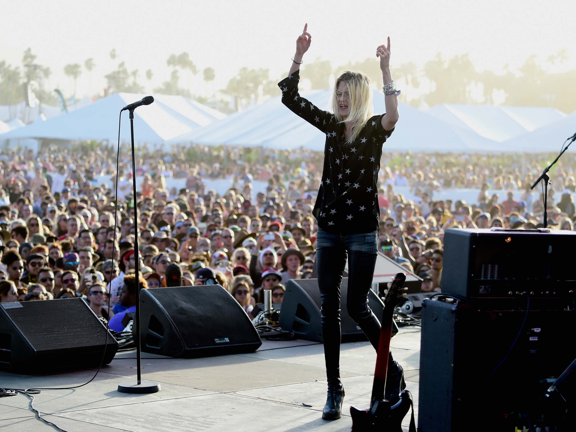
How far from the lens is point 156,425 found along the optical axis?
3547 millimetres

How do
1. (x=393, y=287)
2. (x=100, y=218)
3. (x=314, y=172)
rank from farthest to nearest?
(x=314, y=172) → (x=100, y=218) → (x=393, y=287)

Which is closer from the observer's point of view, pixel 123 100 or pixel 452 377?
pixel 452 377

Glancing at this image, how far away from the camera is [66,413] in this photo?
12.2 feet

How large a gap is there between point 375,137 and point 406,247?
28.0ft

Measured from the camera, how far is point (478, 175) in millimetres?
29238

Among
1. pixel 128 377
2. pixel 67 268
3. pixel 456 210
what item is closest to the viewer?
pixel 128 377

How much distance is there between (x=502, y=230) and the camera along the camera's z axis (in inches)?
138

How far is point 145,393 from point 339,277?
1.34 m

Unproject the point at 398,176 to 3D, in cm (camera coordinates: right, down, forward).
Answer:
(379, -137, 2561)

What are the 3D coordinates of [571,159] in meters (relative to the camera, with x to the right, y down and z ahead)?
(16.95, -3.38, 44.91)

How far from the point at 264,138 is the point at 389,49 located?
1331 cm

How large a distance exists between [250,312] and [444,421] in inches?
176

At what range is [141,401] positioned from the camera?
403 centimetres

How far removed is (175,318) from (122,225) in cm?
701

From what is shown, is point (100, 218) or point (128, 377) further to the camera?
point (100, 218)

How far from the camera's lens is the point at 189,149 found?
43.2 m

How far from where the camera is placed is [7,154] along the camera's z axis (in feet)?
139

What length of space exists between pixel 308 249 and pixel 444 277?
7.46 meters

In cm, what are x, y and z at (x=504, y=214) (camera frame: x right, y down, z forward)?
(485, -3, 1683)

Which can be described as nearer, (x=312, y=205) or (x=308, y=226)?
(x=308, y=226)

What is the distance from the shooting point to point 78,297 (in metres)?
5.62

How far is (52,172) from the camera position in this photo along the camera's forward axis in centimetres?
2573
